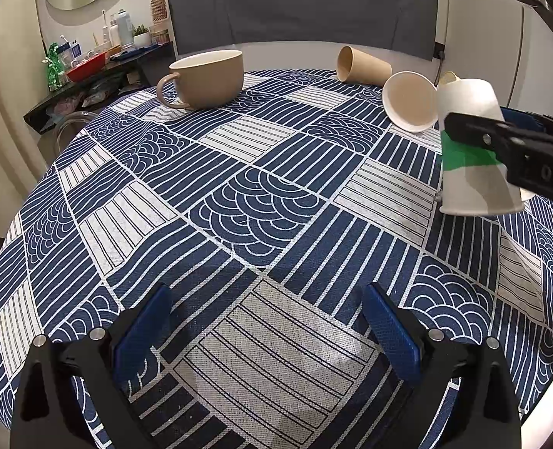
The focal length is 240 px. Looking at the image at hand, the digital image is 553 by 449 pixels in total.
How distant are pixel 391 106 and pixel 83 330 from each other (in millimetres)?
373

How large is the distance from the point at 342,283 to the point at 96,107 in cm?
93.6

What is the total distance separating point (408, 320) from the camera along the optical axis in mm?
78

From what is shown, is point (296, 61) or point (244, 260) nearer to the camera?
point (244, 260)

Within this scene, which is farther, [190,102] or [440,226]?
[190,102]

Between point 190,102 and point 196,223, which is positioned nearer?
point 196,223

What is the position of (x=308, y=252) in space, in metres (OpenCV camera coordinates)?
(0.020, 0.017, 0.142)

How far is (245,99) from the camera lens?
29.9 cm

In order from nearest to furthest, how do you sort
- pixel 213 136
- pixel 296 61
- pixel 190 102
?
pixel 213 136 < pixel 190 102 < pixel 296 61

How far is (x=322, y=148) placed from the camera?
213mm

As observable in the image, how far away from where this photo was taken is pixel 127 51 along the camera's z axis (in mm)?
599

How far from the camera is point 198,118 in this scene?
26.6 centimetres

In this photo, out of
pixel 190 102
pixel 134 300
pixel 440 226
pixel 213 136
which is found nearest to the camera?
pixel 134 300

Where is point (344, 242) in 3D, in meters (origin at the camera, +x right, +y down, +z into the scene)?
(0.043, 0.012, 0.146)

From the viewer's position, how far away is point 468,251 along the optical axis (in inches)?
5.36

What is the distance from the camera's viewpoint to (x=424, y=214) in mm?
160

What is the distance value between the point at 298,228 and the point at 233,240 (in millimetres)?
43

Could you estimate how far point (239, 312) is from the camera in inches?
4.65

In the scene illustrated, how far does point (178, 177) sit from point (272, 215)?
0.094 meters

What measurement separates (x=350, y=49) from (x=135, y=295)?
445mm

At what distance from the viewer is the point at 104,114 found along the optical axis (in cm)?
32.4

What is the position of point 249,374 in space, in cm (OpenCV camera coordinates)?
(-1.2, 7.3, 9.7)

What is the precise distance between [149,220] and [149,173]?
0.060m
